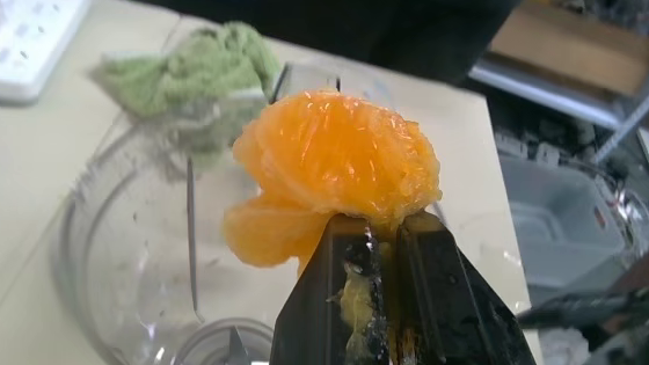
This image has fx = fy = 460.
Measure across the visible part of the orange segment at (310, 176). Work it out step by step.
Physical size ≈ 4.7 cm
Opposite edges: (225, 217), (419, 126)
Apparent size = √((419 − 225)² + (217 − 126)²) = 214 px
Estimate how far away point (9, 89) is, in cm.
37.4
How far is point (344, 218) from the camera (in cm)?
8.5
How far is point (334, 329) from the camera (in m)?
0.061
